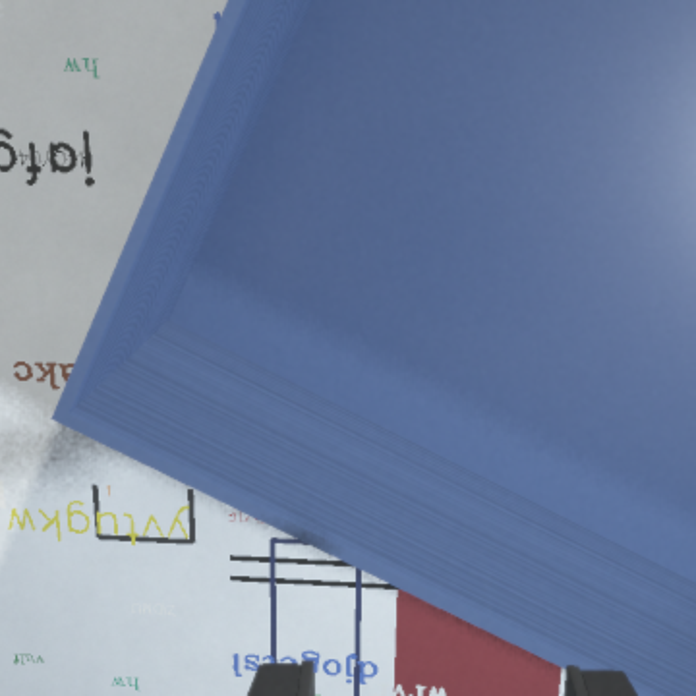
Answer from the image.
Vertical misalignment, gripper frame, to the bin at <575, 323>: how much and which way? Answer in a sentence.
For the arm to point straight at the bin, its up/down shift in the gripper's own frame is 0.027 m up.
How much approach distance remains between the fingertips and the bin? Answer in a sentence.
The bin lies ahead of the gripper tips, along the gripper axis, by 0.133 m.
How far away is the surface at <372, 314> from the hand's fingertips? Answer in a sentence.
The gap between the jaw tips and the surface at <372, 314> is about 0.139 m.
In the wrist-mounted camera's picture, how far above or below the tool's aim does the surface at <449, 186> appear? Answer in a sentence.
From the hand camera's perspective, the surface at <449, 186> is offset from the gripper centerline by 0.067 m up.
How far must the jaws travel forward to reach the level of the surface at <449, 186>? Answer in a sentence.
The fingertips would come level with the surface at <449, 186> after a forward move of 0.135 m.
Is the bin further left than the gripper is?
no
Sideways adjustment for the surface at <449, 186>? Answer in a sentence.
The horizontal offset in the image from the tool tip to the surface at <449, 186> is 0.010 m right.
